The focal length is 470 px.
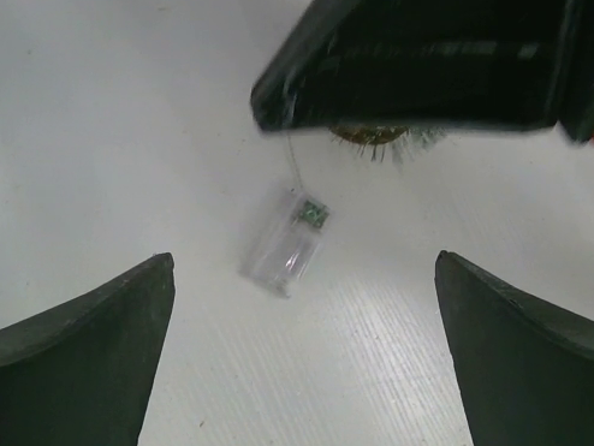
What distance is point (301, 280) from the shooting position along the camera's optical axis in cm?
36.8

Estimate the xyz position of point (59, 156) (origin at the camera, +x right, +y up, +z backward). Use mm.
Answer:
(-172, 48, -342)

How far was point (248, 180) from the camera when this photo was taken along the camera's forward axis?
371 millimetres

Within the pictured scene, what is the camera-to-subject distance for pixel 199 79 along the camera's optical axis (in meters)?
0.376

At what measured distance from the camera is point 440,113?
0.425 ft

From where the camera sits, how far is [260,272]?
1.185 ft

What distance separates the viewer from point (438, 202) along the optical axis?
1.339 feet

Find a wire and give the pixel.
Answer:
(293, 164)

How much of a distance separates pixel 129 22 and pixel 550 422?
39.2 cm

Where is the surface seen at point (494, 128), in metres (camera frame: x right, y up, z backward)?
(0.054, 0.026, -0.126)

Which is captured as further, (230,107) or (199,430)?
(230,107)

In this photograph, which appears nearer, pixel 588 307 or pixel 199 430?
pixel 199 430

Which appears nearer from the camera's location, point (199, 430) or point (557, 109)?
point (557, 109)

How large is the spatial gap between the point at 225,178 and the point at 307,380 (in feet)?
0.545

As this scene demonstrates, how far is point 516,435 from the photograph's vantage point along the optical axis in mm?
94

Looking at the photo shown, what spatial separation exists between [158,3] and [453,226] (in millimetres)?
312

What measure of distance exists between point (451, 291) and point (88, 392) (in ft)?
0.314

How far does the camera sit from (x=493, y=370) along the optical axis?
0.104 m
